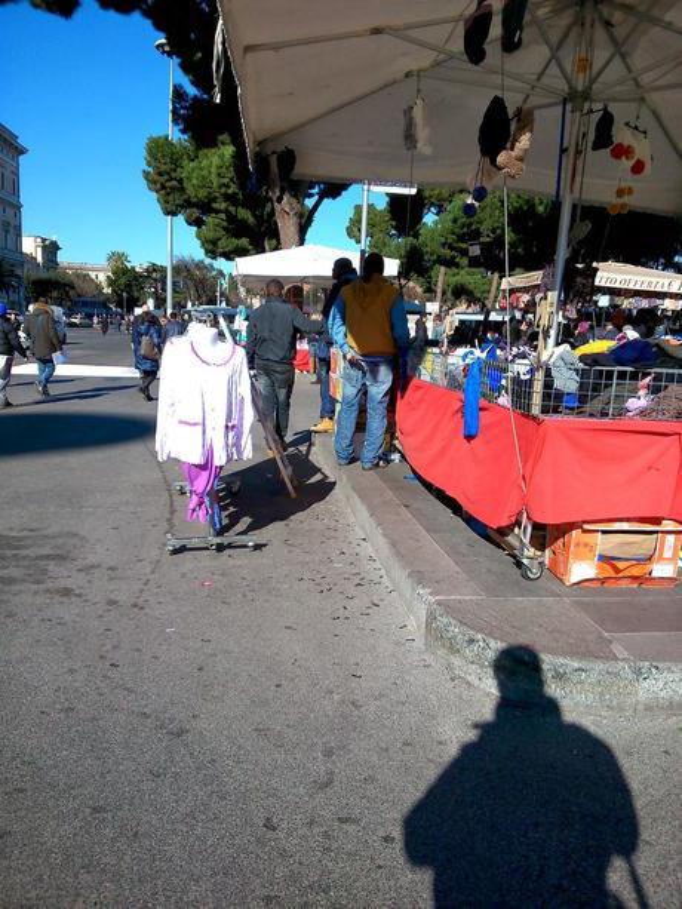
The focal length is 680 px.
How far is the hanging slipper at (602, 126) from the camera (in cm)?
571.9
